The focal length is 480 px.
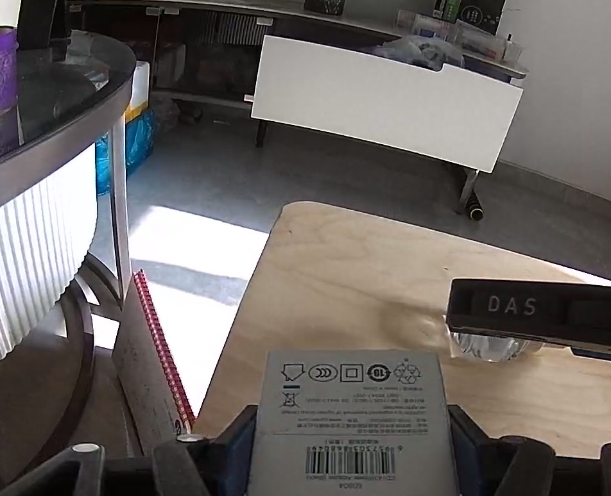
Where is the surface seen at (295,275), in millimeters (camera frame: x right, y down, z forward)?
(-5, 15, 263)

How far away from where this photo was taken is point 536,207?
1269 millimetres

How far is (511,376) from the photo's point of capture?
8.70 inches

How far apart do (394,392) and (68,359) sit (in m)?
0.573

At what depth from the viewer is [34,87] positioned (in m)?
0.324

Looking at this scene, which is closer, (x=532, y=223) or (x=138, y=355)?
(x=138, y=355)

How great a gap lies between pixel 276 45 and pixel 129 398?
2.265ft

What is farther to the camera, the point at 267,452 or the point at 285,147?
the point at 285,147

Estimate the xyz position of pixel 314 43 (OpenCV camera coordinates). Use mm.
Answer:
(10, -437, 963)

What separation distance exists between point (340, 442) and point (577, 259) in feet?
3.878

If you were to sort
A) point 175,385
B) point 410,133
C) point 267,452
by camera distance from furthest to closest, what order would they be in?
point 410,133, point 175,385, point 267,452

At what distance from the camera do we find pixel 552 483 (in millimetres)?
76

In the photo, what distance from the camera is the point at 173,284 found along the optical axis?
749 millimetres

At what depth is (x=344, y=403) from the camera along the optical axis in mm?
120

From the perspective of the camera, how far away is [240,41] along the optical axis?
3.590ft

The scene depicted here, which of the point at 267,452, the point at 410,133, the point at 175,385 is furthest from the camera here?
the point at 410,133

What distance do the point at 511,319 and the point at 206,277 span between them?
661 millimetres

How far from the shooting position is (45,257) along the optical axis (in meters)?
0.361

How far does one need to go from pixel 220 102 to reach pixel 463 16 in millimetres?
640

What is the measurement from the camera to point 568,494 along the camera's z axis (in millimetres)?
75

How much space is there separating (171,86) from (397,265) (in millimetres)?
1013

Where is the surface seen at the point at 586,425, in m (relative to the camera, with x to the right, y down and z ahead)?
(0.139, 0.086, 0.198)
